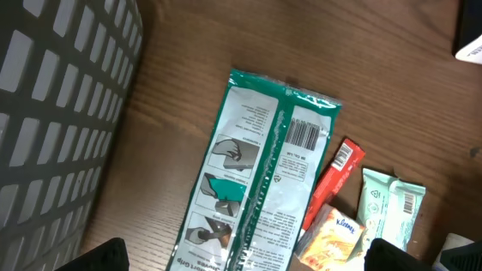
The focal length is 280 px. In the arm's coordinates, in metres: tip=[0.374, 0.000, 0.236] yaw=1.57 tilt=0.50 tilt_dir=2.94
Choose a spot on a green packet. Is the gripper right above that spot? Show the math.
Green packet: pixel (273, 129)
Where the gripper would land: (223, 190)
Gap right in the image ≈ 0.056 m
Gap up in the image ≈ 0.071 m
Image right, in the arm's axes = (cos(yaw), sin(yaw)) = (cos(1.57), sin(1.57)) = (0.001, 1.000)
Image up, in the arm's axes = (-sin(yaw), cos(yaw)) = (-1.000, 0.001)
Move = gap right · image right + gap up · image up = 0.056 · (0.001, 1.000) + 0.071 · (-1.000, 0.001) = (-0.071, 0.056) m
New position = tip + move = (0.374, 0.000) + (-0.071, 0.056) = (0.303, 0.056) m
Length of the move = √((-0.071)² + 0.056²) = 0.090 m
Lined up (within 0.02 m)? 0.090 ≥ 0.02, so no
